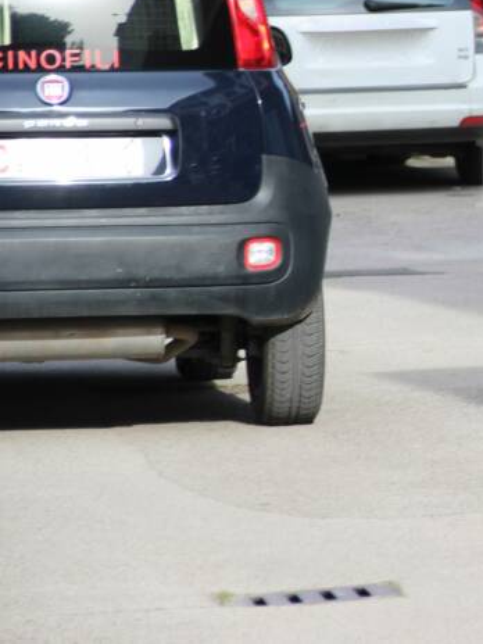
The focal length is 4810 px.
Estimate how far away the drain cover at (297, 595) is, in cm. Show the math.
Edge pixels: (217, 601), (402, 590)
Real size ≈ 39.7 cm
Apparent size = √((402 − 217)² + (601 − 590)²) = 185 px
Distance = focal length × real size / apparent size = 4810 × 39.7 / 185 = 1032.2 cm
